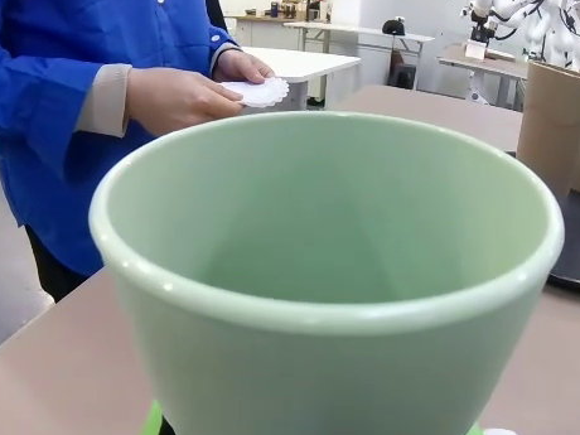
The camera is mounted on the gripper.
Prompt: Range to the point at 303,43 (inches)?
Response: About 150 in

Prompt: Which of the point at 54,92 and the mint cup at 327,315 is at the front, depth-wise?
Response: The mint cup at 327,315

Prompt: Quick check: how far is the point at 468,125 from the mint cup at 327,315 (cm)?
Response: About 80 cm

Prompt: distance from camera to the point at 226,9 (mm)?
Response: About 4628 mm

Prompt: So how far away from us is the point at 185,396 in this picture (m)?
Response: About 0.07 m

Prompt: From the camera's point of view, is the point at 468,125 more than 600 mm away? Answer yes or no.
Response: Yes

